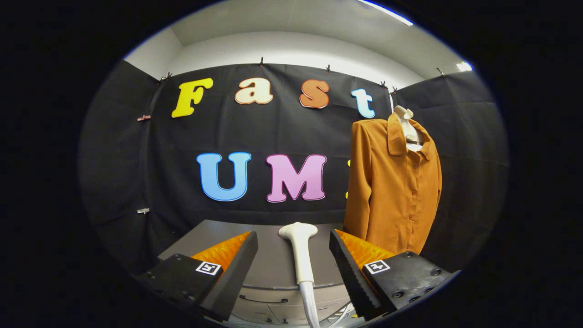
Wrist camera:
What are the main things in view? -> Colourful letters, a black curtain, an orange-brown shirt on a hanger, a white handheld device with a hose, a dark table and gripper jaws
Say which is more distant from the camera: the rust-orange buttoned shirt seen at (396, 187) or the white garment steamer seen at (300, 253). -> The rust-orange buttoned shirt.
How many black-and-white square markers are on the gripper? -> There are two square markers on the gripper.
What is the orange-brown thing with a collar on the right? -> A hanging shirt
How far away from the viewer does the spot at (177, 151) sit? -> The depth is 67.5 centimeters.
